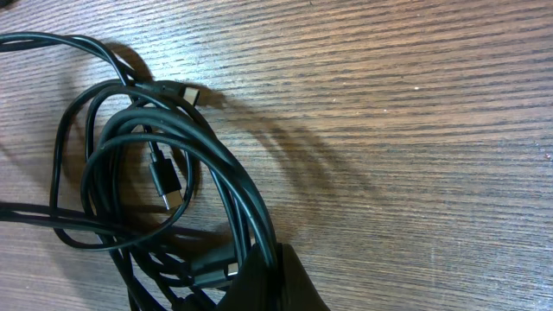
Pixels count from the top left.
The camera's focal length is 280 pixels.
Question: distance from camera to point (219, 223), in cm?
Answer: 13.5 cm.

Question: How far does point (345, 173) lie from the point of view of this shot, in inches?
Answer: About 4.5 in from the camera.

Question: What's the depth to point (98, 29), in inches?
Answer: Roughly 5.4 in.

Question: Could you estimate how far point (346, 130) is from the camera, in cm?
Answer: The depth is 11.1 cm.

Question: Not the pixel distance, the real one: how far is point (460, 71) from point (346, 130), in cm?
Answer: About 4.4 cm apart.

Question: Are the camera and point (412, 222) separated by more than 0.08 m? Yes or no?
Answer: yes

